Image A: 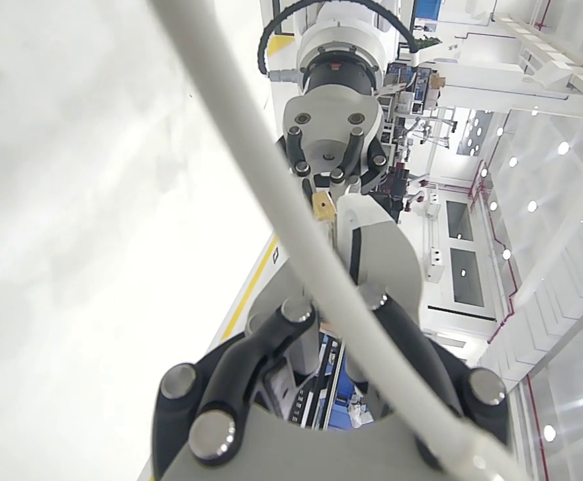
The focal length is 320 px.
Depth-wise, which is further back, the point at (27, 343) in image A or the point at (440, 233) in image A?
the point at (440, 233) in image A
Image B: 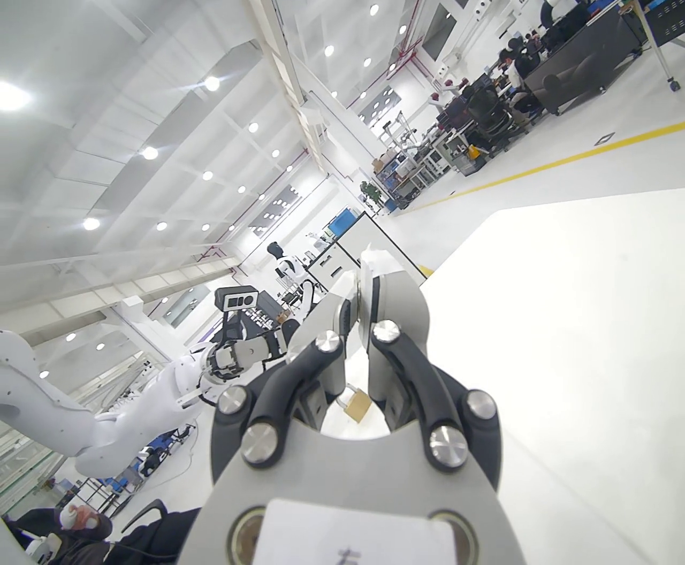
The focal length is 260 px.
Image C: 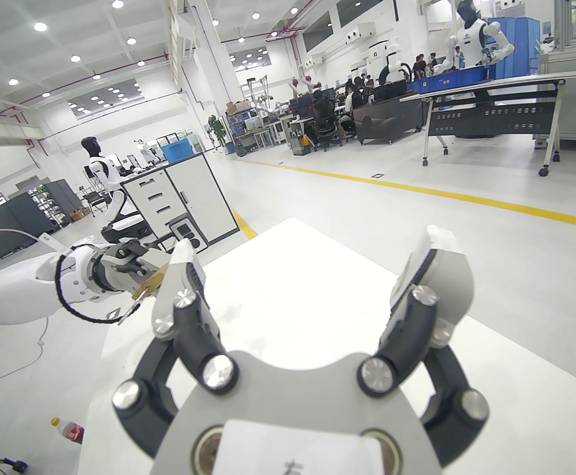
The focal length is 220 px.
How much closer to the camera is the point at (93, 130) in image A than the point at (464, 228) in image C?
1158 millimetres
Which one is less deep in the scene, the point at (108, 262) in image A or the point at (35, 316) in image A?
the point at (35, 316) in image A
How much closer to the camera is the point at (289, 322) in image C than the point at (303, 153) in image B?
5984 millimetres
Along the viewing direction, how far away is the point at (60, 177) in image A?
259 millimetres
